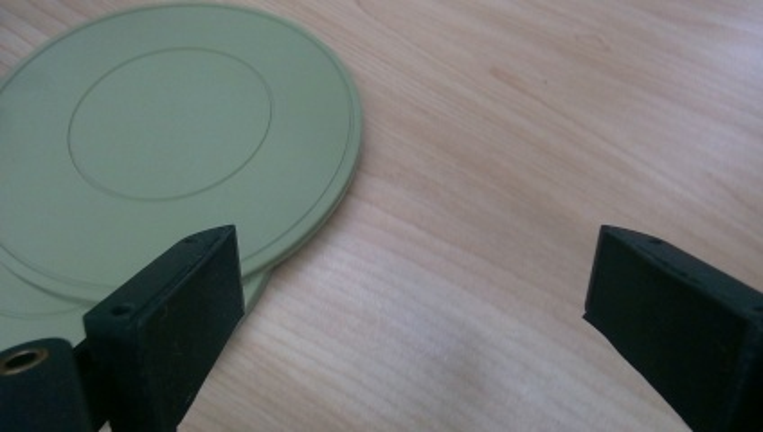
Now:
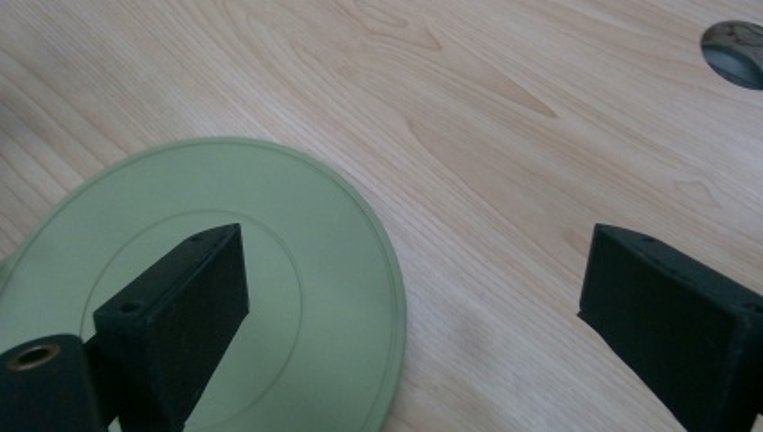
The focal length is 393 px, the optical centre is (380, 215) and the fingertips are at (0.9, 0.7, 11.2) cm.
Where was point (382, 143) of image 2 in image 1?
[334, 13]
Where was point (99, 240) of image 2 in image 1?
[84, 71]
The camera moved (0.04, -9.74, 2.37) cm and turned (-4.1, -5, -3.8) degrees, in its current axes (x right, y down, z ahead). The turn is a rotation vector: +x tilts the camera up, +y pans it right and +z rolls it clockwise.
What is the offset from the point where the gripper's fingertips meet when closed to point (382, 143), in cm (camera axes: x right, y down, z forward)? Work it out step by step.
Match in image 1: (334, 13)
Lens distortion: small
Without the rotation = (334, 13) rotated by (4.1, 5, 3.8) degrees = (382, -24)
Shift in y = -24 - 143 = -167 px
Pixels from centre = -24 - 215 = -239 px
Depth = (focal length * move down - pixels from centre * move ahead) / shift = (393 * (-9.74) - (-239) * 2.37) / (-167) = (-3827.82 - (-566.43)) / (-167) = -3261.39 / (-167) = 19.5 cm
Right of the camera = (x - centre x) * depth / focal length = (382 - 380) * 19.5 / 393 = 0.1 cm
Down from the camera = (y - centre y) * depth / focal length = (143 - 215) * 19.5 / 393 = -3.6 cm
Offset = (right, down, depth) - fingertips = (0.1, -3.6, 19.5) - (0.9, 0.7, 11.2) = (-0.8, -4.3, 8.3) cm
If I closed now, would that point be between the fingertips? no
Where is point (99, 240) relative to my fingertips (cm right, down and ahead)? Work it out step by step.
Match in image 1: (84, 71)
Lens distortion: small
Without the rotation = (84, 71) rotated by (4.1, 5, 3.8) degrees = (137, 30)
Shift in y = 30 - 240 = -210 px
Pixels from centre = 30 - 215 = -185 px
Depth = (focal length * move down - pixels from centre * move ahead) / shift = (393 * (-9.74) - (-185) * 2.37) / (-210) = (-3827.82 - (-438.45)) / (-210) = -3389.37 / (-210) = 16.1 cm
Right of the camera ≈ -11.7 cm
Down from the camera ≈ 1.0 cm
Offset = (right, down, depth) - fingertips = (-11.7, 1.0, 16.1) - (0.9, 0.7, 11.2) = (-12.6, 0.3, 4.9) cm
If I closed now, would that point be between the fingertips? no
